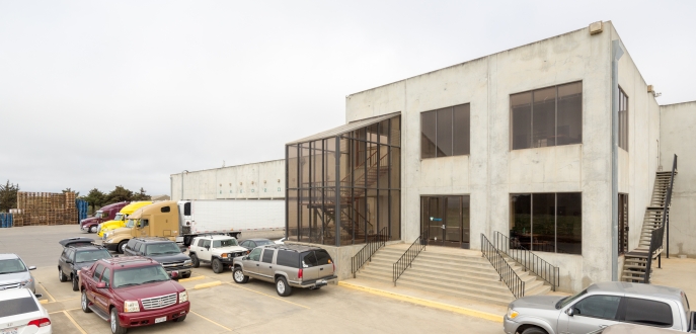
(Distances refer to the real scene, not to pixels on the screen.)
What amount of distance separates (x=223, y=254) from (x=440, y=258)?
1016 cm

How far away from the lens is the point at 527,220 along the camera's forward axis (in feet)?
51.8

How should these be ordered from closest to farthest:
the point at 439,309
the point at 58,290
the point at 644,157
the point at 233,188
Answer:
the point at 439,309
the point at 58,290
the point at 644,157
the point at 233,188

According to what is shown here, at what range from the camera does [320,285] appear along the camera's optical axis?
47.2 ft

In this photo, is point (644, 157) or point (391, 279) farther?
point (644, 157)

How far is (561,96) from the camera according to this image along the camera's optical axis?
15.1m

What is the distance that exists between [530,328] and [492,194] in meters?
8.71

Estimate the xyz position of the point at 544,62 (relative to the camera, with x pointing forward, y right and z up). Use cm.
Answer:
(1548, 783, 417)

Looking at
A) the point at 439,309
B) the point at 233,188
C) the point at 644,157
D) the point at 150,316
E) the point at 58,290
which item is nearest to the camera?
the point at 150,316

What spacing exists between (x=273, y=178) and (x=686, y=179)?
1388 inches

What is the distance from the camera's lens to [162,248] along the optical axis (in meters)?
17.8

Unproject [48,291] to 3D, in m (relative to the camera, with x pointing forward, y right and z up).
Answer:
(15.08, -11.42, -4.77)

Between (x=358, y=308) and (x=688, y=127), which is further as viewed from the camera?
(x=688, y=127)

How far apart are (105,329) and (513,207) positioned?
1476 cm

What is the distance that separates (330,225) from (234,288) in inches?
198

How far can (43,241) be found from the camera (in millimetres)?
33158

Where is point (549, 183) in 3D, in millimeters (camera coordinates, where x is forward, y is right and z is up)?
(15187, 7861, -653)

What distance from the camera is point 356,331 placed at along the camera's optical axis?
34.7 ft

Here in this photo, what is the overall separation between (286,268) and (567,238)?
417 inches

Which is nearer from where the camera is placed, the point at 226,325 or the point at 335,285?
the point at 226,325

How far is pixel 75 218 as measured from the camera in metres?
57.3

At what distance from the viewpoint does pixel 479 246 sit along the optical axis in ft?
56.6

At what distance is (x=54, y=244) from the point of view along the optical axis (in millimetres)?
30895
